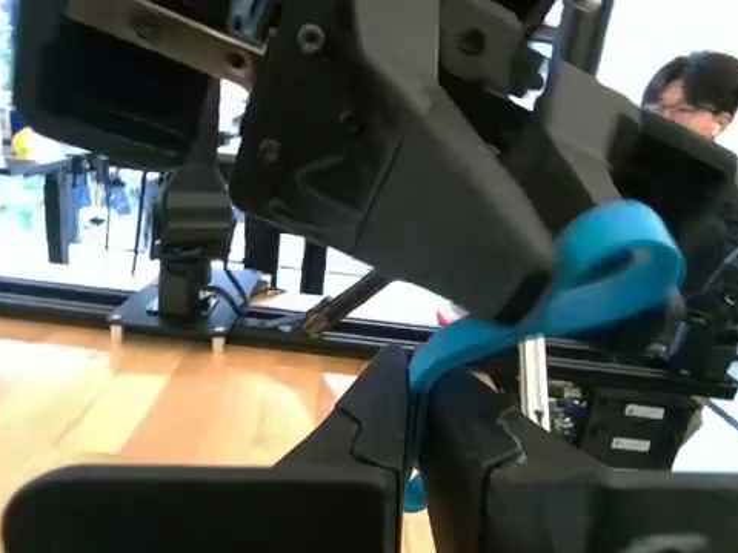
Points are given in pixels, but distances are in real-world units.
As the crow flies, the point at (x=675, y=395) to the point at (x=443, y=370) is 0.596 m.
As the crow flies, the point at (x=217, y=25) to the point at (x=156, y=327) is 0.458 m.
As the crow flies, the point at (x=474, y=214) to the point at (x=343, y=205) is 0.037 m.
